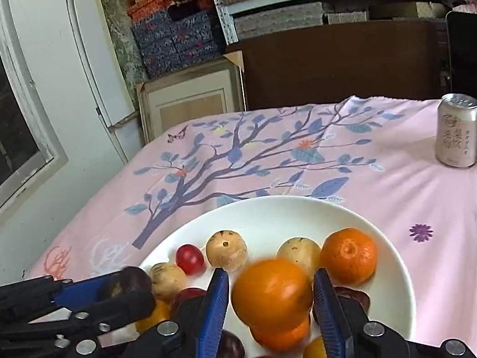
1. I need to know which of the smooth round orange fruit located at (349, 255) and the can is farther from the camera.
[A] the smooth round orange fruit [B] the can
B
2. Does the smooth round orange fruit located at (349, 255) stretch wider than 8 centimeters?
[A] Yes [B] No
B
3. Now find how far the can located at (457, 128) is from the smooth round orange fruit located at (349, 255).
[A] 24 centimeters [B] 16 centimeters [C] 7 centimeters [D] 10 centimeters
A
